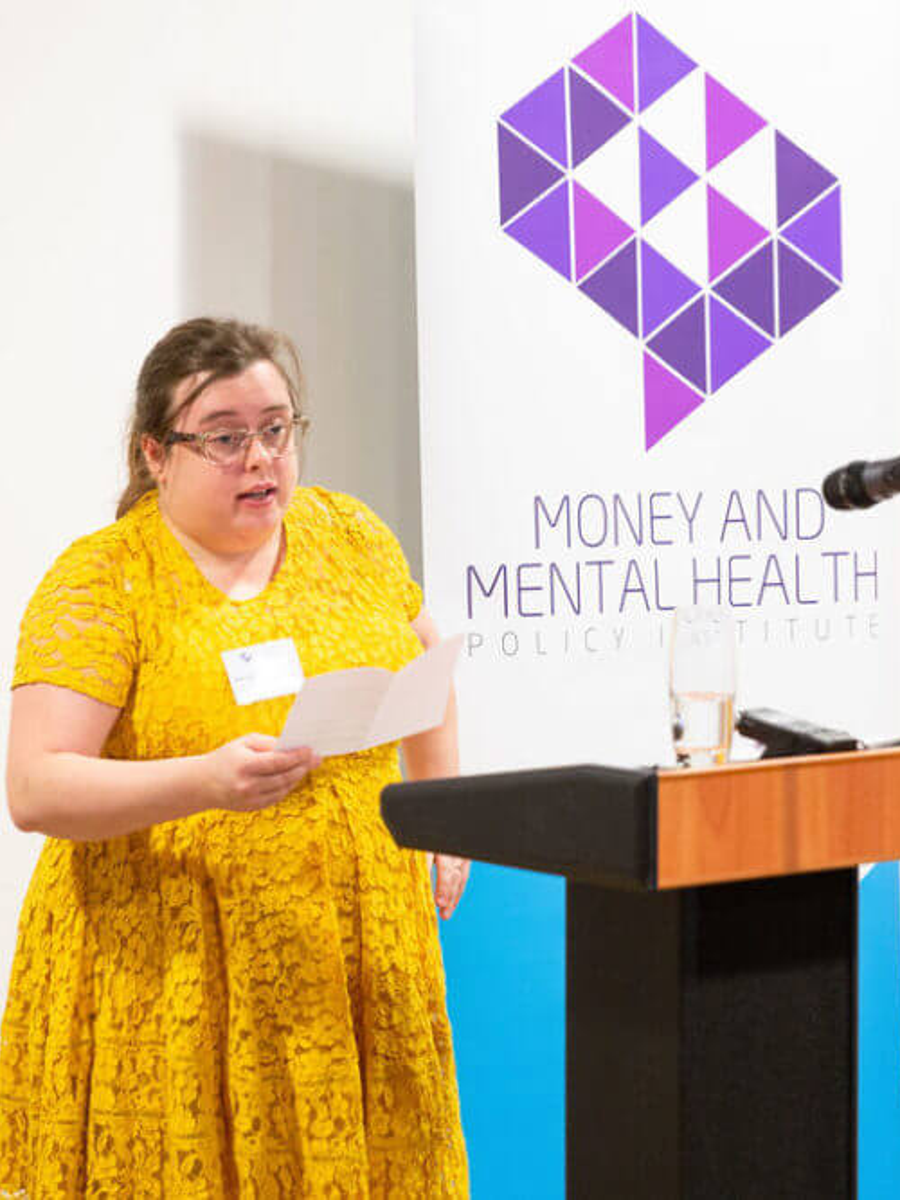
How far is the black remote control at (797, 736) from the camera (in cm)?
497.1
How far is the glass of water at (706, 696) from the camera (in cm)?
498.9
